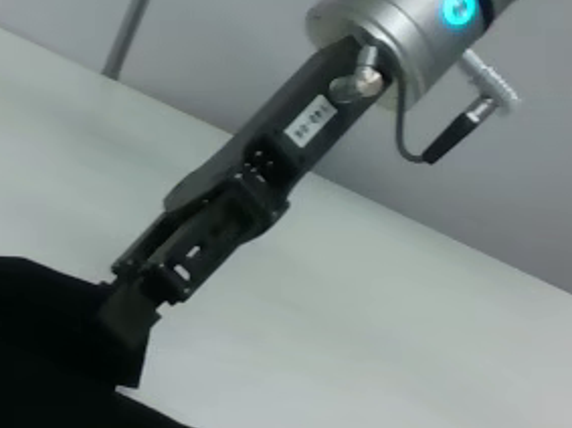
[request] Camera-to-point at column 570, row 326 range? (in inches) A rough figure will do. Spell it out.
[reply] thirty inches
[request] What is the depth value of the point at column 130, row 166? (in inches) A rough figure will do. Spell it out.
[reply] twenty-eight inches
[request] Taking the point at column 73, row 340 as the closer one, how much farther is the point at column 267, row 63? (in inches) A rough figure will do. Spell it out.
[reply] fourteen inches
